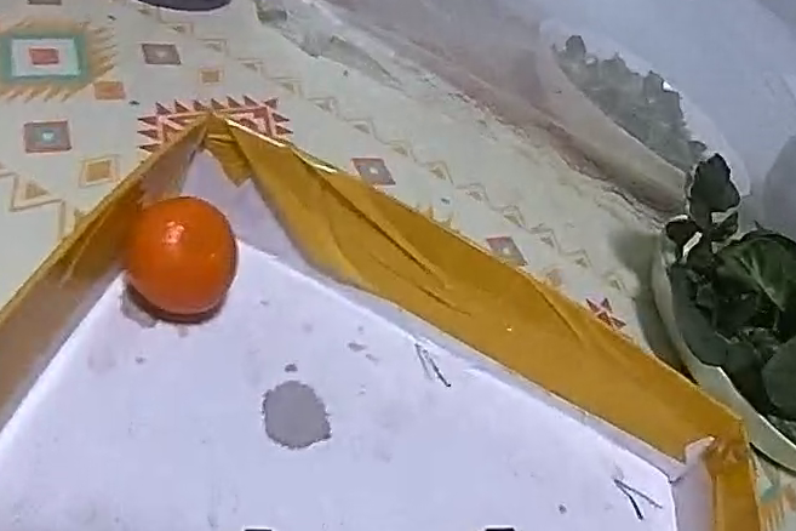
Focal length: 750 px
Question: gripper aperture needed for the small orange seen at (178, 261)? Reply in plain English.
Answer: It's about 3.3 centimetres across.

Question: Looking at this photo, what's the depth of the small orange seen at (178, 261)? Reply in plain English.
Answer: It's about 20.4 centimetres away.

